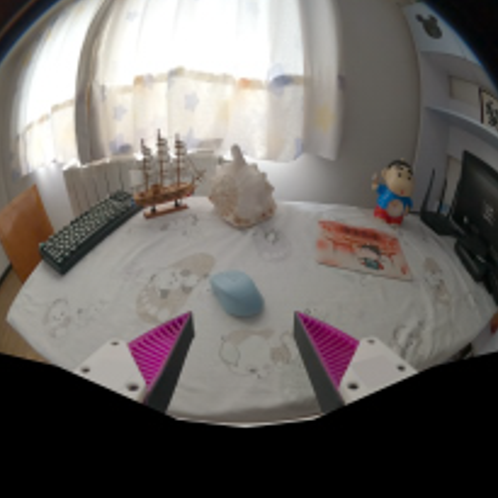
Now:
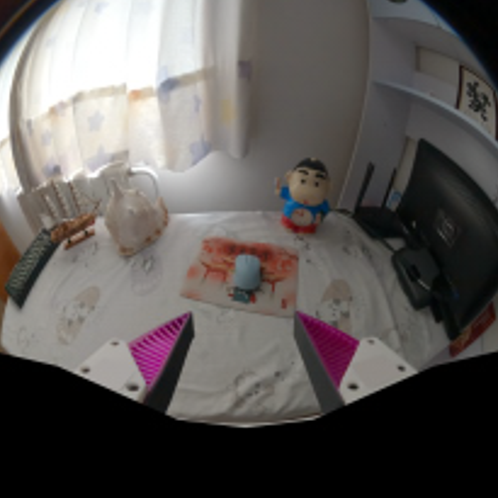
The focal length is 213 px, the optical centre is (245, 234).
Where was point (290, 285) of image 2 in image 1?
[401, 258]
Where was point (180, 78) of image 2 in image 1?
[294, 77]
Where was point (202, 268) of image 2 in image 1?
[329, 242]
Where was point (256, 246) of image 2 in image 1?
[365, 230]
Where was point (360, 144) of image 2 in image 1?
[418, 159]
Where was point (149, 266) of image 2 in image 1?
[273, 237]
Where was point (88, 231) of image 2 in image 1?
[180, 204]
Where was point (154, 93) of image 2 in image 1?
[263, 86]
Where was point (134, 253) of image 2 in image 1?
[250, 226]
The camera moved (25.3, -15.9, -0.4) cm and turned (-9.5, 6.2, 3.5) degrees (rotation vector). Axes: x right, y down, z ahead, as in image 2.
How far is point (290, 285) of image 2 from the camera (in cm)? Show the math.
In image 1: (401, 258)
Lens distortion: too large to triangulate
Estimated depth ≈ 49.1 cm
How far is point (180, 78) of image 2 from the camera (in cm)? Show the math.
In image 1: (294, 77)
Lens distortion: too large to triangulate
Estimated depth ≈ 46.5 cm
